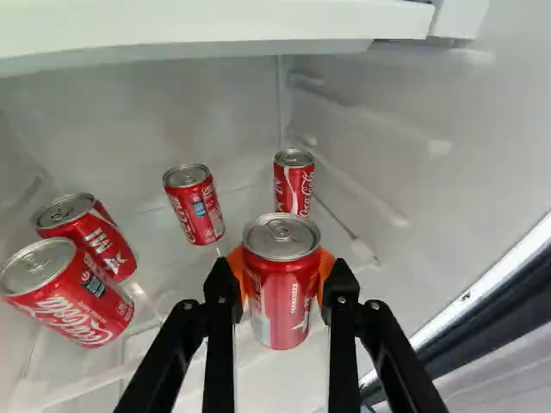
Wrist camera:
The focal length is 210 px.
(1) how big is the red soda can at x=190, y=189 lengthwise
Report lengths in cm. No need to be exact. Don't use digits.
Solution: eleven centimetres
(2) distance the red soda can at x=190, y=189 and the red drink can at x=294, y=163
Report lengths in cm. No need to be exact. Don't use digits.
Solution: thirteen centimetres
